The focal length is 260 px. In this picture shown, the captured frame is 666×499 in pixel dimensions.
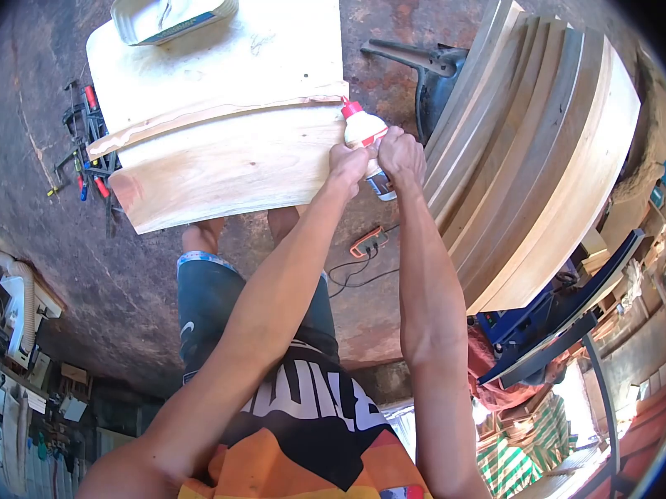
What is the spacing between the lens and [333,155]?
0.403 meters

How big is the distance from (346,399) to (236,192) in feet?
1.437

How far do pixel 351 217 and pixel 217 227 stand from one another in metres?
0.666

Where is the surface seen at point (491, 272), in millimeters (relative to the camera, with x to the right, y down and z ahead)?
(261, 35, 362)

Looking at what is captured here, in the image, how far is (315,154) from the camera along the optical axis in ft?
1.570

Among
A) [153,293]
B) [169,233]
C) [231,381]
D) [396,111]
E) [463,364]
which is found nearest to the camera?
[231,381]

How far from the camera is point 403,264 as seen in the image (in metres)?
0.328

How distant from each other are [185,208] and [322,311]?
0.378 m

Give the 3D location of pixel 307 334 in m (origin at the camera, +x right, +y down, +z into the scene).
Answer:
(-0.048, 0.164, 0.475)

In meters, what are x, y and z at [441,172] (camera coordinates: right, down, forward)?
(0.219, -0.156, 0.471)

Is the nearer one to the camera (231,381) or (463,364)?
(231,381)

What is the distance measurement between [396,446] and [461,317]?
6.06 inches

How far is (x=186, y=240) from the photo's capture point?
52.0 cm

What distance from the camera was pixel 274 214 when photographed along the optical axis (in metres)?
0.729

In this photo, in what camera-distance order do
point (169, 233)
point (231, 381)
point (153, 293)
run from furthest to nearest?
point (153, 293) > point (169, 233) > point (231, 381)

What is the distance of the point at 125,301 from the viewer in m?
1.265

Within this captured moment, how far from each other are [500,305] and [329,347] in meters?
0.362

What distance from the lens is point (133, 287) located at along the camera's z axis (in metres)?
1.205

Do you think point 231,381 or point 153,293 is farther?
point 153,293

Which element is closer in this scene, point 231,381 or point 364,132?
point 231,381

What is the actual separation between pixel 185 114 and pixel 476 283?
0.592 meters

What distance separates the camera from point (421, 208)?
0.342 m

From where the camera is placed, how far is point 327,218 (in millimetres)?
346
